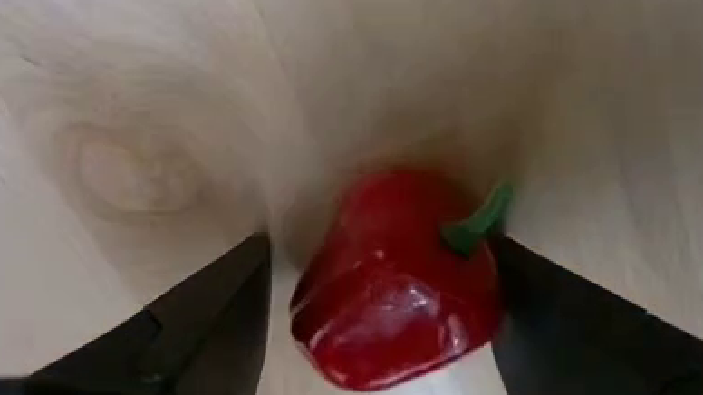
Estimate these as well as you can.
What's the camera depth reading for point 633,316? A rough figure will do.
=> Approximately 8 centimeters.
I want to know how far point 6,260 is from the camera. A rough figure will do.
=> Point 6,260 sits about 11 centimeters away.
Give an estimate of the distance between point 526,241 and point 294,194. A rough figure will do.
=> Around 4 centimeters.
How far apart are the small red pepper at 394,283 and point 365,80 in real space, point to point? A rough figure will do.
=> Straight line: 3 centimeters.
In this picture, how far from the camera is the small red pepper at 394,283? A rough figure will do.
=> 9 centimeters from the camera.
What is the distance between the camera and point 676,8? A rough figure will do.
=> It's 9 centimeters away.
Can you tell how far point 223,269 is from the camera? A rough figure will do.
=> It's 9 centimeters away.
